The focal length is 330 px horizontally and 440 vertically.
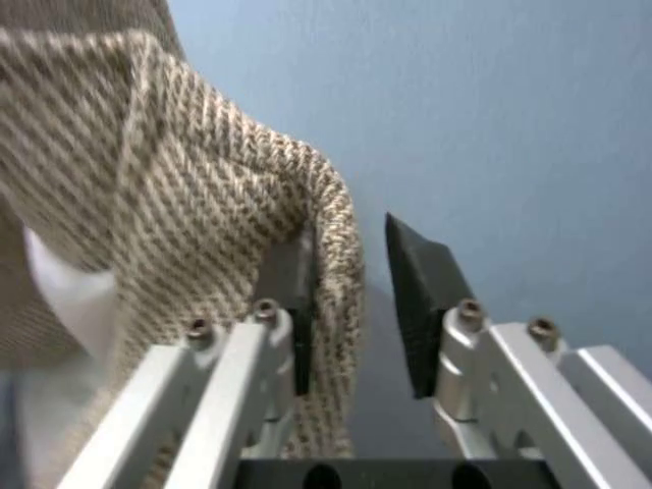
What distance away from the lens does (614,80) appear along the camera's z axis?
29.1 cm

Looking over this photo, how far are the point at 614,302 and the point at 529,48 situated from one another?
211 mm

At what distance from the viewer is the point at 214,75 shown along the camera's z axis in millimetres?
733

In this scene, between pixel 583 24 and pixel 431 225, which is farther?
pixel 431 225

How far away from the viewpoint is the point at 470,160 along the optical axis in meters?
0.398

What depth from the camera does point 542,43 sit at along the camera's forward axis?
0.319m

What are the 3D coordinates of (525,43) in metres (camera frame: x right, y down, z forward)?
(0.203, -0.153, 0.329)

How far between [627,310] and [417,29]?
31.7cm

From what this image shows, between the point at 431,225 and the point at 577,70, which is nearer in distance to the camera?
the point at 577,70

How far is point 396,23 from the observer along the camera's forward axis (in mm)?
411

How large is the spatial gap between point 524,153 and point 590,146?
57 millimetres

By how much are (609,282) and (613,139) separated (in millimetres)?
108

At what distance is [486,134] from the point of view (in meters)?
0.377

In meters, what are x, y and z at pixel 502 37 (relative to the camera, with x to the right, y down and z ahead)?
(0.186, -0.163, 0.341)

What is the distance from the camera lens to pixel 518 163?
36.2 centimetres

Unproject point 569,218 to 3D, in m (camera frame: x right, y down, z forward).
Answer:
(0.257, -0.022, 0.342)

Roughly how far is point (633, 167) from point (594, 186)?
0.098 feet

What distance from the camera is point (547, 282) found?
1.219ft

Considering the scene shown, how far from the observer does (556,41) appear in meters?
0.312

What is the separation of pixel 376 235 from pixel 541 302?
0.233 meters
